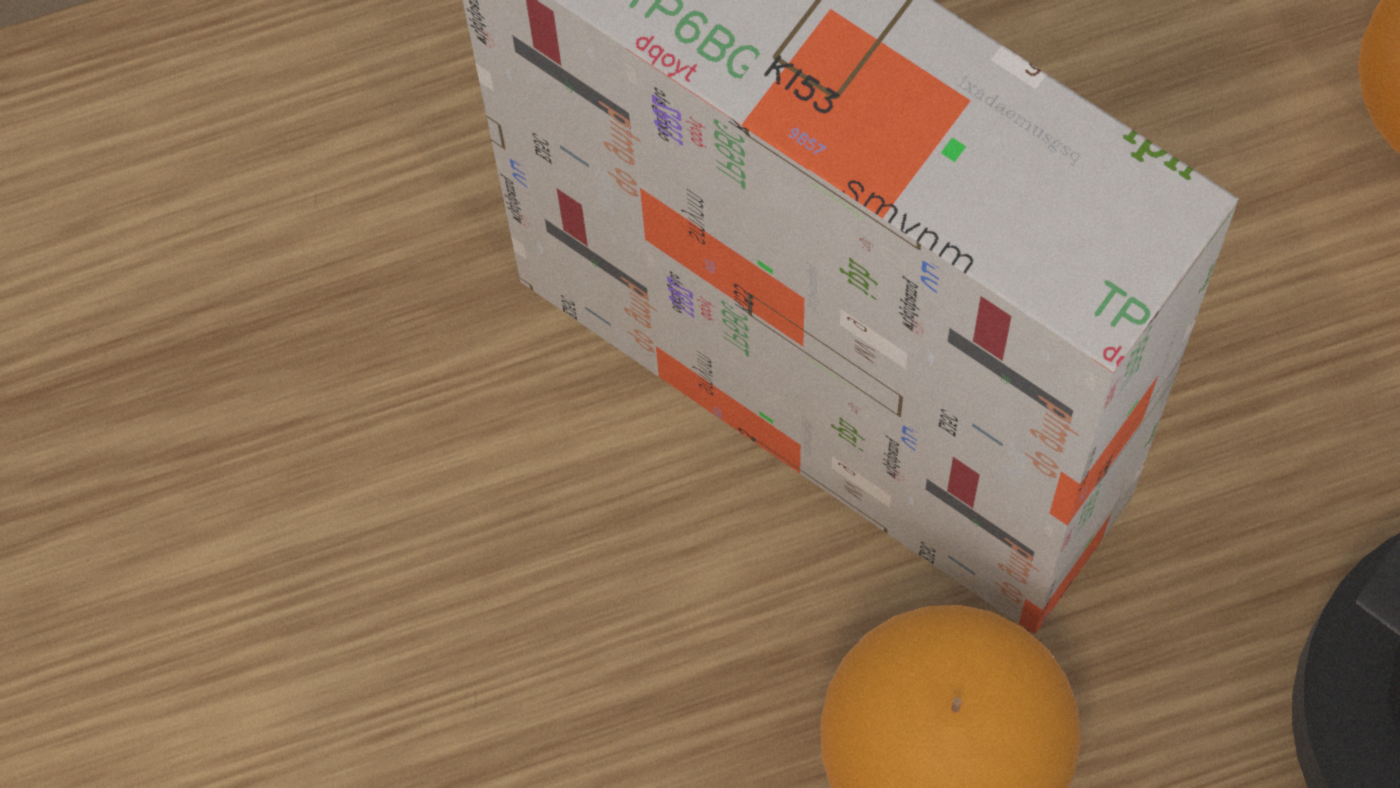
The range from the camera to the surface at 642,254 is 1062 mm.
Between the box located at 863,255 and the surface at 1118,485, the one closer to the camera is the box located at 863,255.
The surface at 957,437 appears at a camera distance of 1014 mm.
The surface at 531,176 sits 1067 mm from the camera.
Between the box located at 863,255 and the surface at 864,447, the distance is 166 mm.
